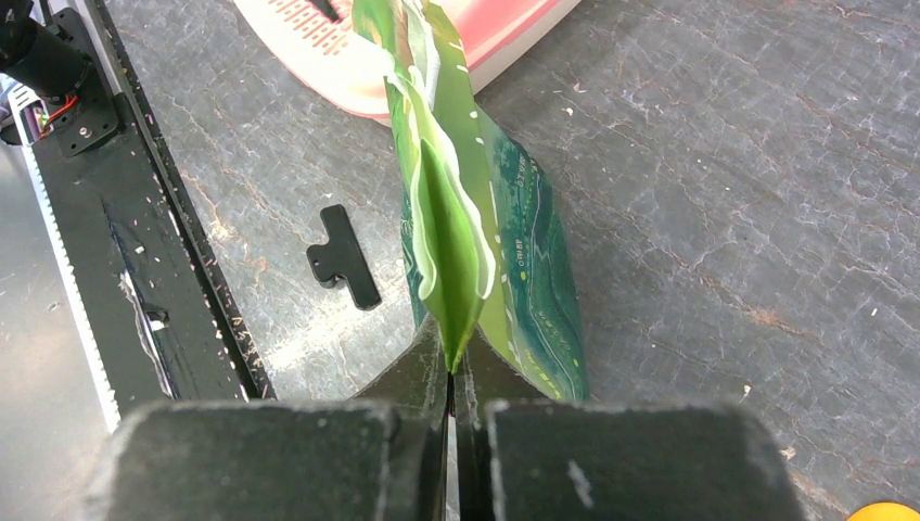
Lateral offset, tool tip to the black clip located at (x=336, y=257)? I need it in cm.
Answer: 10.4 cm left.
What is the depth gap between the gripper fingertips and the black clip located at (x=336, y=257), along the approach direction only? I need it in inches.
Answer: 7.3 in.
